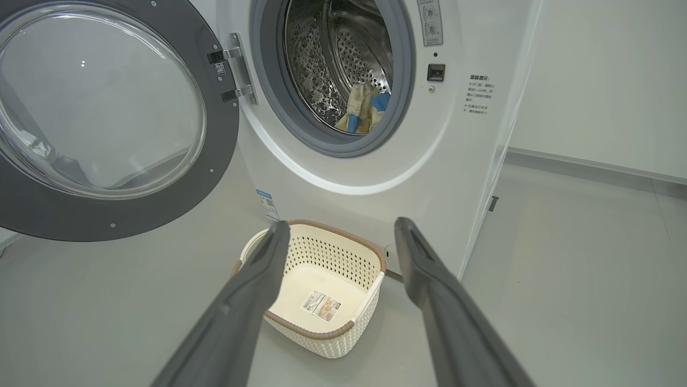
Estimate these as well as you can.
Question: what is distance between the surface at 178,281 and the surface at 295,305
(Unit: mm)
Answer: approx. 347 mm

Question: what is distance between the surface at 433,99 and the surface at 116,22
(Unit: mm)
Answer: approx. 451 mm

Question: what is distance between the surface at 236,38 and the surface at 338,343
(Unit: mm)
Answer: approx. 573 mm

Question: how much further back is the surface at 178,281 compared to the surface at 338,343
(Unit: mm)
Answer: approx. 283 mm

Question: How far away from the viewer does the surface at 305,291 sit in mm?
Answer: approx. 631 mm

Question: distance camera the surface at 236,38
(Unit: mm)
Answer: approx. 502 mm

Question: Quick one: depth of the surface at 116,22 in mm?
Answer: approx. 352 mm

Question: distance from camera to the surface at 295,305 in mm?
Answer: approx. 604 mm

